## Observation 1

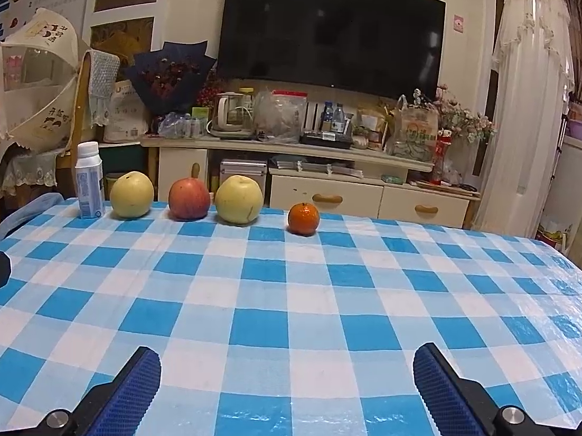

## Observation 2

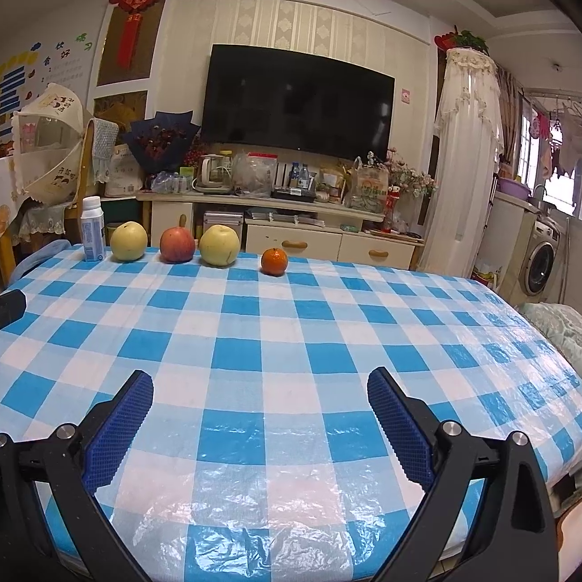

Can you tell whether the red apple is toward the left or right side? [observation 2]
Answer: Left
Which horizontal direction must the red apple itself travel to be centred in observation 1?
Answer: Right
